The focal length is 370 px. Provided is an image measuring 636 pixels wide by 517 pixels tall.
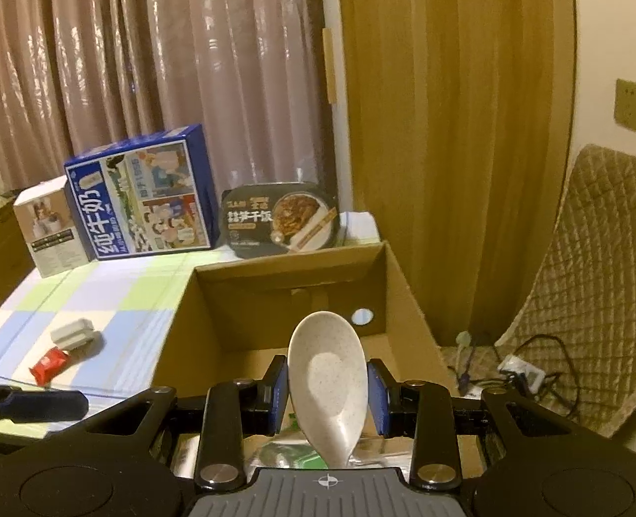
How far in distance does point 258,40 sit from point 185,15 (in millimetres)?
348

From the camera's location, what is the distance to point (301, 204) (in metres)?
0.589

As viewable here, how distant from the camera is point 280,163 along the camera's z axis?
5.033ft

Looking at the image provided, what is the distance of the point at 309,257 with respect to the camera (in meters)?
0.386

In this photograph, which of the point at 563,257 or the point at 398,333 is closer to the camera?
the point at 398,333

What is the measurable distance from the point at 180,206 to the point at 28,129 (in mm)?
1568

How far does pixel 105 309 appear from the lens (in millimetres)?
555

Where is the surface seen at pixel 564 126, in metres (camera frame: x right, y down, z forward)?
(0.538, -0.300, 0.648)

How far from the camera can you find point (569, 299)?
619 millimetres

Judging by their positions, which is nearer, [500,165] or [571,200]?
[571,200]

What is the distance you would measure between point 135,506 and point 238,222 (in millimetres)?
599

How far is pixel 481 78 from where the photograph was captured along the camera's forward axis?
2.013 ft

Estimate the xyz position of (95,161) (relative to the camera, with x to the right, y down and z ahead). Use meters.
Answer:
(-0.414, -0.184, 0.585)

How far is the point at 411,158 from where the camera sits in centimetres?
70.3

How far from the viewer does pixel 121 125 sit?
1.404 m

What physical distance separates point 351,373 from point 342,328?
0.018 m

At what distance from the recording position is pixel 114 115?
53.88 inches

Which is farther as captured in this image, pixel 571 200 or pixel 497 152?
pixel 497 152

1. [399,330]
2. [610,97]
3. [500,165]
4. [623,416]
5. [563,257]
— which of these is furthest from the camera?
[500,165]

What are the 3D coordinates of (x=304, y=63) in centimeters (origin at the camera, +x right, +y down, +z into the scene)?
(-5.7, -75.8, 130.2)

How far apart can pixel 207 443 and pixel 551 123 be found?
2.805 feet

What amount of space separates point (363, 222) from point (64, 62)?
1583 millimetres

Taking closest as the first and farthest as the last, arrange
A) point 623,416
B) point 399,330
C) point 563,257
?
point 399,330 → point 623,416 → point 563,257
